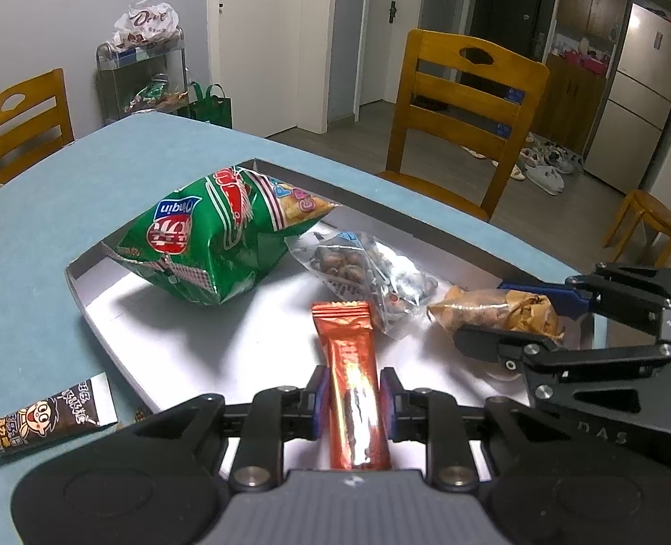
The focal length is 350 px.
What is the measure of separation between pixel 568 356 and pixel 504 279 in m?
0.096

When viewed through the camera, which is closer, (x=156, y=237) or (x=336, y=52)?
(x=156, y=237)

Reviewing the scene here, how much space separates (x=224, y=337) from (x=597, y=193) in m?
3.105

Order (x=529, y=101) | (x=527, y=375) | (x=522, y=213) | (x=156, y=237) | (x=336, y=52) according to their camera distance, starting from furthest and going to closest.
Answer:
(x=336, y=52) > (x=522, y=213) > (x=529, y=101) > (x=156, y=237) > (x=527, y=375)

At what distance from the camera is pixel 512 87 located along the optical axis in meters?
0.749

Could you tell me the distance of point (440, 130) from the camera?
0.942 metres

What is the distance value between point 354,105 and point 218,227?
2690 mm

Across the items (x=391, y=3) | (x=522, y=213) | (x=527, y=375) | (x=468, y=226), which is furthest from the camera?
(x=391, y=3)

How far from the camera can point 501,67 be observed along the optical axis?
74.1 cm

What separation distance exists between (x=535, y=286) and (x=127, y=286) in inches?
10.74

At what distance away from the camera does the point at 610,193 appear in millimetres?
2281

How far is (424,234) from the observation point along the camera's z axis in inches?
8.97

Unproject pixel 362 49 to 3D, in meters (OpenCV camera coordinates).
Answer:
(0.182, -1.683, 2.200)

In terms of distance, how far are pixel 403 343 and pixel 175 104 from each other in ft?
4.723

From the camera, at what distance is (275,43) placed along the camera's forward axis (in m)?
1.766

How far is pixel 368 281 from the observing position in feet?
0.615

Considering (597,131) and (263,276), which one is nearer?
(263,276)

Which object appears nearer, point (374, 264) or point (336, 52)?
point (374, 264)

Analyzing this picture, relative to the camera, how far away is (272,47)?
1.769 meters

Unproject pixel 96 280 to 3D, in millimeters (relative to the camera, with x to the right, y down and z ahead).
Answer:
(-172, 3, 206)

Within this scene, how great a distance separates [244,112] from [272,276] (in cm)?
198.2

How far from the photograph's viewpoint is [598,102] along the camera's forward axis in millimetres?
2212

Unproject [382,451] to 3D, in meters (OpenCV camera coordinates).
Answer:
(0.018, 0.071, 0.123)
